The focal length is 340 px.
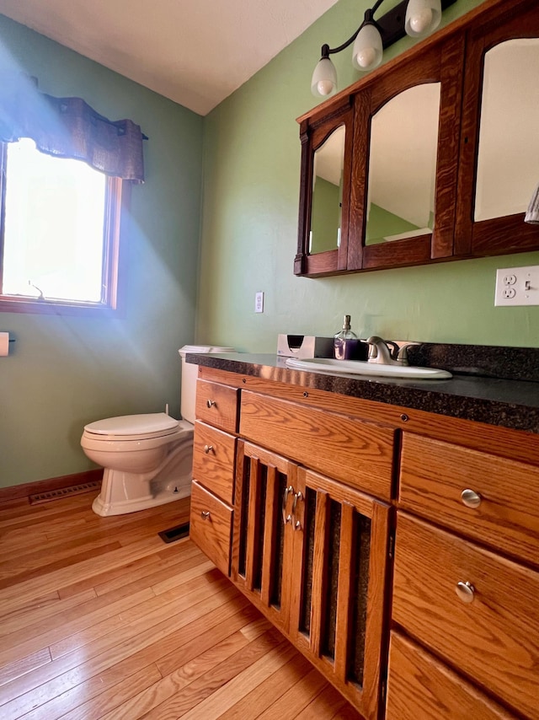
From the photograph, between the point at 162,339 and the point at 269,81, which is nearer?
the point at 269,81

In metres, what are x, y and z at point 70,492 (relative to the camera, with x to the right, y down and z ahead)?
(-1.14, 0.76, 1.94)

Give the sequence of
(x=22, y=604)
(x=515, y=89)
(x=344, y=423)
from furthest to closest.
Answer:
1. (x=22, y=604)
2. (x=515, y=89)
3. (x=344, y=423)

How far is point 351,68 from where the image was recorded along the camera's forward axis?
1411 millimetres

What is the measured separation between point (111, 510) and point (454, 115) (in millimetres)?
2189

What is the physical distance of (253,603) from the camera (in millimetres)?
1073

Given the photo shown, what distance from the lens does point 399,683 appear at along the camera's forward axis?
682 millimetres

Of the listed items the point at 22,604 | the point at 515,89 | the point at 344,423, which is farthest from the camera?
the point at 22,604

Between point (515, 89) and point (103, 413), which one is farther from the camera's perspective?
point (103, 413)

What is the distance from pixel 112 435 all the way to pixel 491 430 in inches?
62.7

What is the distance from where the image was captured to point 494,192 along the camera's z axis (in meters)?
0.99

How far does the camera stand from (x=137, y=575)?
1.33 meters

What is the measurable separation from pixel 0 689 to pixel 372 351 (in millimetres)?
1419

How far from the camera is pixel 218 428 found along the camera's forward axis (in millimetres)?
1245

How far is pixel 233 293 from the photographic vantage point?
2.10 meters

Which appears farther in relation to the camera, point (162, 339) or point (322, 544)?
point (162, 339)

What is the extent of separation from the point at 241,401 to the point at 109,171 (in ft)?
5.58

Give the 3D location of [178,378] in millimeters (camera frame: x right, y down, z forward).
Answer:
(-649, 136, 2428)

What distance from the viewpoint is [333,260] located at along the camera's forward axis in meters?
1.42

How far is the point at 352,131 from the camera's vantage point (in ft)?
4.40

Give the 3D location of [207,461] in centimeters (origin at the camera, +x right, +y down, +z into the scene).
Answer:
(-24, 39, 131)

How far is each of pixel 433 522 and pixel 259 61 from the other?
2321mm

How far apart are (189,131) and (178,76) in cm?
35
